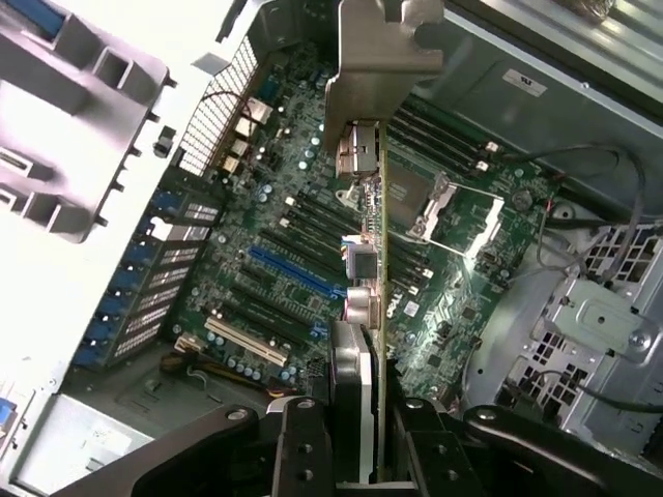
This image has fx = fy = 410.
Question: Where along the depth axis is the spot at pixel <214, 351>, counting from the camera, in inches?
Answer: 16.0 in

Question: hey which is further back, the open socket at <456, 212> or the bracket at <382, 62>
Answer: the open socket

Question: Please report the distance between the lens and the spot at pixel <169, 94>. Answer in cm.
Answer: 41.3 cm

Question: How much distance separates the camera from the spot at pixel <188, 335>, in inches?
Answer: 15.6 in

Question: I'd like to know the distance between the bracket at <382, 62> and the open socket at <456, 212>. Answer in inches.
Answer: 12.9 in

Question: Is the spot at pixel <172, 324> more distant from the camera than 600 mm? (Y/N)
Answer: N

